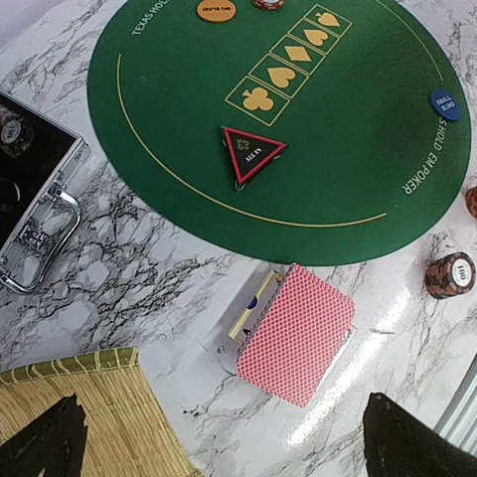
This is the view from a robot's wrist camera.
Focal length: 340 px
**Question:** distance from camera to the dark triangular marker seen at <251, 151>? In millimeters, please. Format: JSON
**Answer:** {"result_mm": 302}

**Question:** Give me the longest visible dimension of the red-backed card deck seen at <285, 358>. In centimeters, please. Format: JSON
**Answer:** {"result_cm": 9.6}

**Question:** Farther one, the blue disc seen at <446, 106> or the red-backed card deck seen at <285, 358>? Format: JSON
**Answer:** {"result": "blue disc"}

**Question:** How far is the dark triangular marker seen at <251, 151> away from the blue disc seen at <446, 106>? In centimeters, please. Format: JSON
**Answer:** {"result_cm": 27.1}

